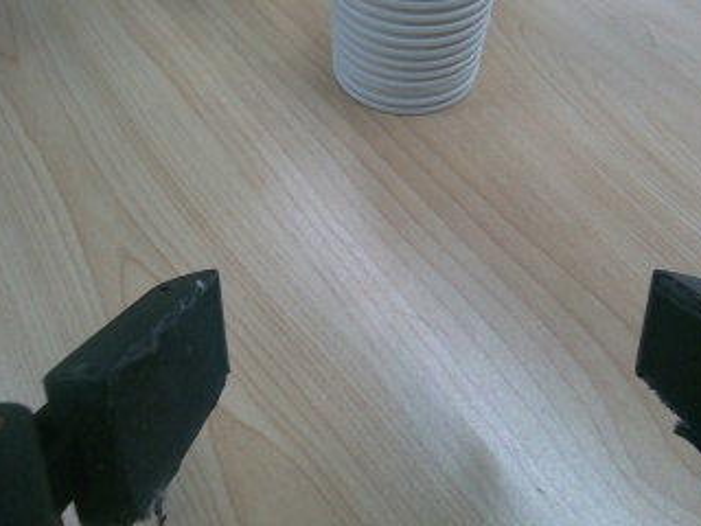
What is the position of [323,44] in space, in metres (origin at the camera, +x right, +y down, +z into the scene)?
(-0.014, -0.114, 0.250)

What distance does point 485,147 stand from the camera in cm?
21.3

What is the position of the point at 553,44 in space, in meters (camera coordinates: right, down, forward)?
(0.110, -0.118, 0.248)

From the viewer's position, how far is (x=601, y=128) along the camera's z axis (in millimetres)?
217

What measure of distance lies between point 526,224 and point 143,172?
16.4 cm

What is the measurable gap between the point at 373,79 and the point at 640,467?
0.18 metres

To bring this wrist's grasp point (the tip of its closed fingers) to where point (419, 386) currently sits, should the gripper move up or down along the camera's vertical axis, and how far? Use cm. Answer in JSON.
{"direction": "down", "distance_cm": 3.4}

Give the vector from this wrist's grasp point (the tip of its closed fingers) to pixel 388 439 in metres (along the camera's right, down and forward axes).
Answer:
(-0.005, 0.048, 0.041)

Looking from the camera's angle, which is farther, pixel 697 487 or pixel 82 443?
pixel 697 487

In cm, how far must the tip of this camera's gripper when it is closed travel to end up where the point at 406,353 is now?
6.0

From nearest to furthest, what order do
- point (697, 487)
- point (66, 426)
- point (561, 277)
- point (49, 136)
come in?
point (66, 426), point (697, 487), point (561, 277), point (49, 136)

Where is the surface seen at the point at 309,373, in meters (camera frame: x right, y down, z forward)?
(-0.013, 0.038, 0.164)

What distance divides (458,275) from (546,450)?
0.07m

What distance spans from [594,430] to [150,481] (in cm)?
13.8

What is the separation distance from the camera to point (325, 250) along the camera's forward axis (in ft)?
0.62

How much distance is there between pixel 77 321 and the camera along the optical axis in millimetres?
176

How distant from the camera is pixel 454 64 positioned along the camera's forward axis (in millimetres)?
206

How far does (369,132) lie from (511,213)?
75 mm

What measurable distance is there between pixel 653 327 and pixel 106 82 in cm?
25.3

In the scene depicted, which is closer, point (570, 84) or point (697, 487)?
point (697, 487)

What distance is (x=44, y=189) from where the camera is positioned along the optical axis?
207 millimetres

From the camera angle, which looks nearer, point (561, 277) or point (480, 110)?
point (561, 277)

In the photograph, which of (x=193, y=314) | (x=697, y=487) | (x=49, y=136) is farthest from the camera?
(x=49, y=136)

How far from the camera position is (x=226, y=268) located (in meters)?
0.18

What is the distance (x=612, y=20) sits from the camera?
0.847 ft

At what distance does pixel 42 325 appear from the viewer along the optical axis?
176mm

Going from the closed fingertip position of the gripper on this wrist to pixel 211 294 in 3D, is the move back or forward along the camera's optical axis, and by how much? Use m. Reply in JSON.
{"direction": "back", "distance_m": 0.019}
